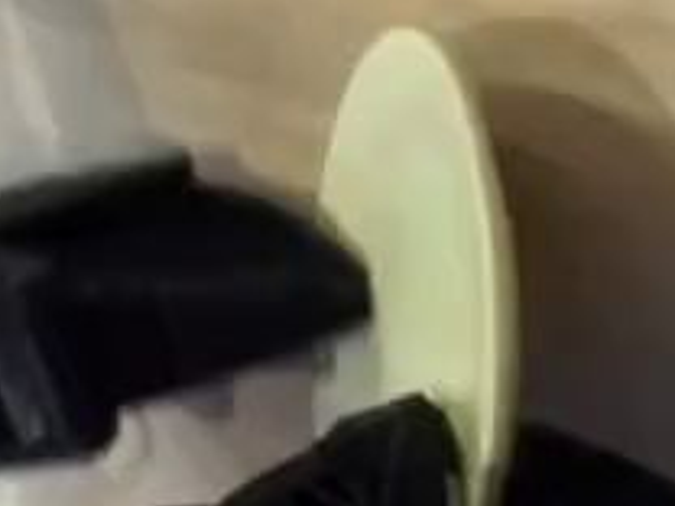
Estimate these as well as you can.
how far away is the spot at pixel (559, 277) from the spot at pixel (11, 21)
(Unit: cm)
~20.9 centimeters

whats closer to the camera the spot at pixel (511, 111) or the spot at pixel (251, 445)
the spot at pixel (511, 111)

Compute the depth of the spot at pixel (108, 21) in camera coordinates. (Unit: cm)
~33.0 centimeters

